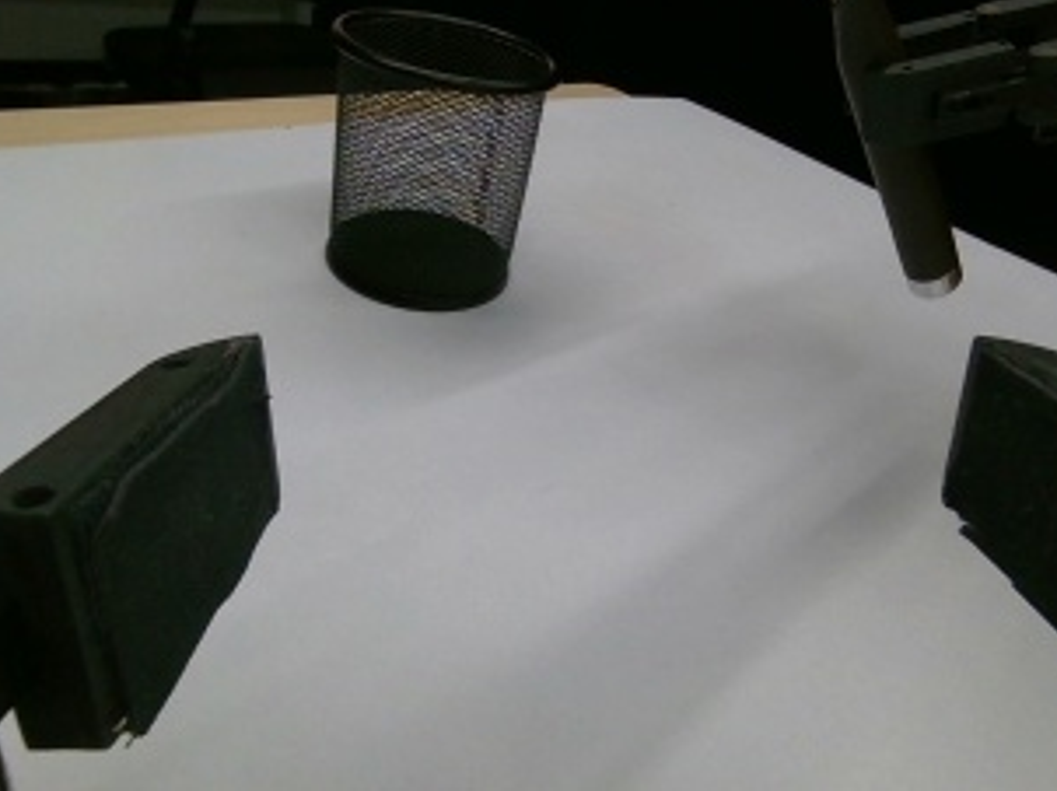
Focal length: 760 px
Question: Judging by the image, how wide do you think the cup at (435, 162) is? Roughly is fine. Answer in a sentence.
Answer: Width-wise, the cup at (435, 162) comes in at 0.08 meters.

